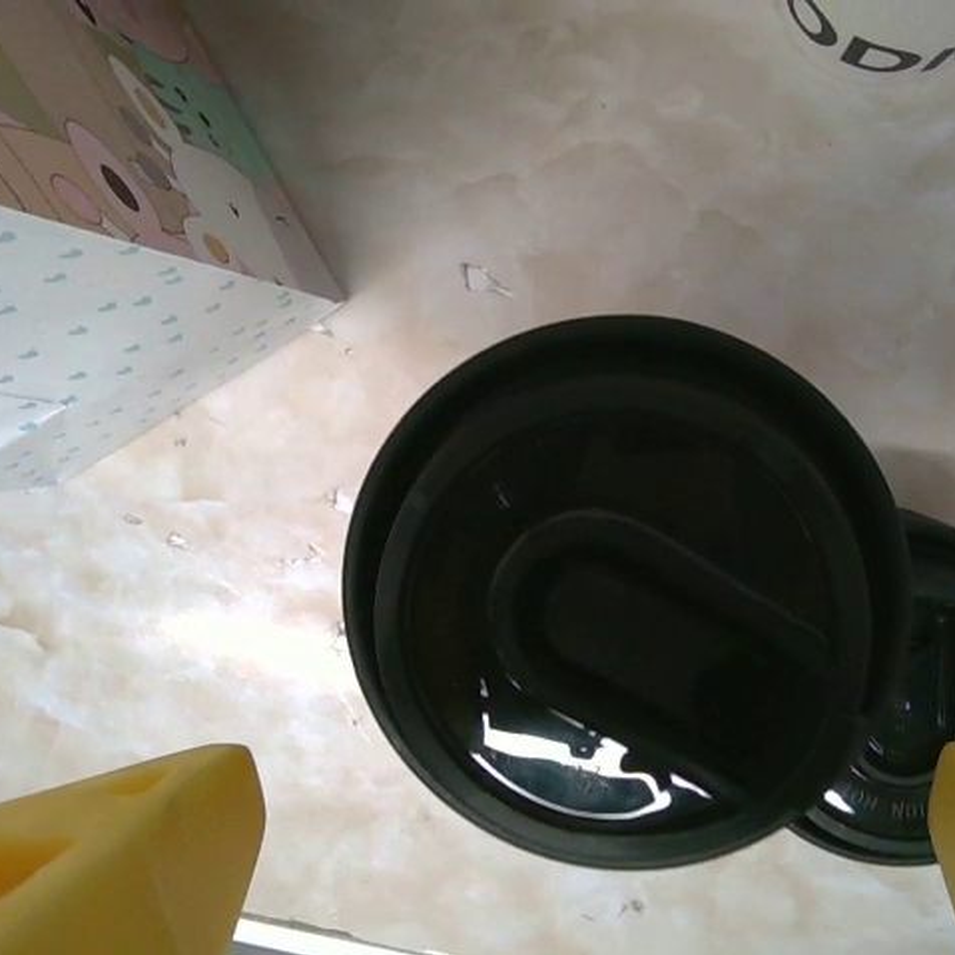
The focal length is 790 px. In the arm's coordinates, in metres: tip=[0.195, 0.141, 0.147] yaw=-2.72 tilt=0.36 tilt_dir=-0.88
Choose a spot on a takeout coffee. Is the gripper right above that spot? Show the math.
Takeout coffee: at (621, 617)
Spot straight below the gripper: (611, 708)
Error right in the picture ≈ 0.002 m
Error up in the picture ≈ 0.013 m
Picture right, in the arm's axes = (cos(yaw), sin(yaw)) = (cos(-2.72), sin(-2.72)) = (-0.912, -0.409)
Picture up, in the arm's axes = (-sin(yaw), cos(yaw)) = (0.409, -0.912)
Move = error right × picture right + error up × picture up = 0.002 × (-0.912, -0.409) + 0.013 × (0.409, -0.912) = (0.003, -0.013) m
New position = tip + move = (0.195, 0.141) + (0.003, -0.013) = (0.198, 0.128) m
Distance to move = √(0.003² + (-0.013)²) = 0.013 m
Lined up (within 0.02 m)? 0.013 < 0.02, so yes
